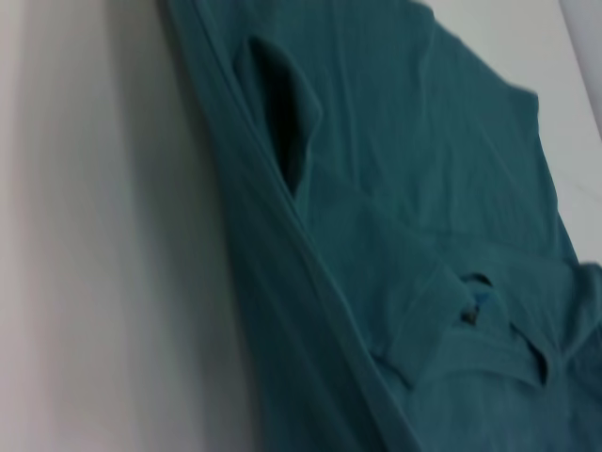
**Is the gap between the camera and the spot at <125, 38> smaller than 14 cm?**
no

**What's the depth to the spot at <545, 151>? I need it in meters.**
around 0.654 m

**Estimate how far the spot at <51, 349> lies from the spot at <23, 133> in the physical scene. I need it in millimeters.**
around 81 mm

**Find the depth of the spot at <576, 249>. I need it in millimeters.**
around 622 mm

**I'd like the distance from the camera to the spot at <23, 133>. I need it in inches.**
around 8.5 in

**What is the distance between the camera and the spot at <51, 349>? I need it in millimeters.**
around 198 mm

